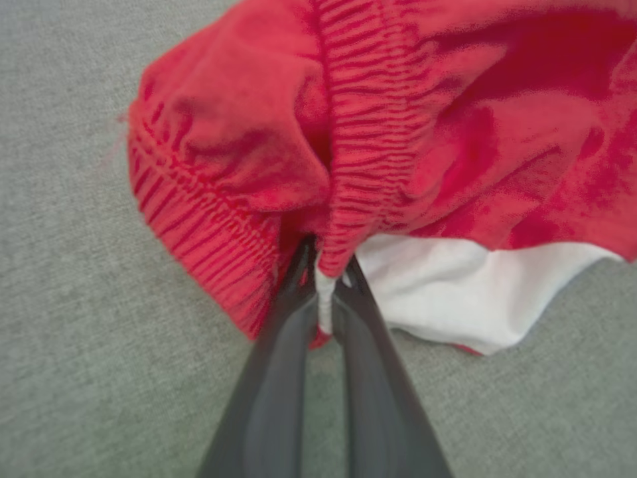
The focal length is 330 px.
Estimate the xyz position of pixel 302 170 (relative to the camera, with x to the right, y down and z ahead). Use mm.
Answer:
(-3, -15, 69)

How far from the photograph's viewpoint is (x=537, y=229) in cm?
10.3

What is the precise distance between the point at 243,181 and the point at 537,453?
0.394ft

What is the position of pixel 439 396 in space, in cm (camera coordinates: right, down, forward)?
(3.7, 4.8, 10.0)

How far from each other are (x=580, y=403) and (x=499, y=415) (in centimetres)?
3.3

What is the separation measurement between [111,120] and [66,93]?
2.5 centimetres

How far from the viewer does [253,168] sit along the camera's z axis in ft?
0.22

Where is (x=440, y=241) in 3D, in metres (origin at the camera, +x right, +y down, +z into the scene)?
(0.038, 0.001, 0.101)

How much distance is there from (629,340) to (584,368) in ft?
0.09

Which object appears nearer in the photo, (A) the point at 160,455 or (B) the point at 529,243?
(A) the point at 160,455

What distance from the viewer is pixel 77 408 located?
0.273 feet

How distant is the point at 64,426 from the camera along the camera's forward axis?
3.19 inches

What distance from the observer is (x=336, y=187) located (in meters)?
0.07

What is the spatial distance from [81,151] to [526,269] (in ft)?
0.52

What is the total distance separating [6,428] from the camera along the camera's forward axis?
0.258 ft

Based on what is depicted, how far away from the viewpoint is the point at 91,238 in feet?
0.33

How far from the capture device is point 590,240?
4.07 inches

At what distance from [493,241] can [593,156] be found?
47 millimetres

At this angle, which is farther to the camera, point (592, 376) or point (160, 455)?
point (592, 376)

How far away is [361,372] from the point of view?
6.4 centimetres

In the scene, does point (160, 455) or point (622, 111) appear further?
point (622, 111)
